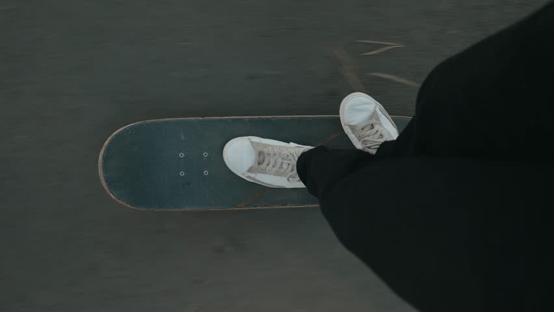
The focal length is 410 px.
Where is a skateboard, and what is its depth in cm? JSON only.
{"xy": [202, 165], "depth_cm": 89.7}
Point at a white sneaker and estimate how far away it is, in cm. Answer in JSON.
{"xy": [264, 160], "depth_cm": 88.3}
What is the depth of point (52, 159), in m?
0.902
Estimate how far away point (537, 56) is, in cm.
47.4
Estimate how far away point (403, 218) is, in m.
0.517
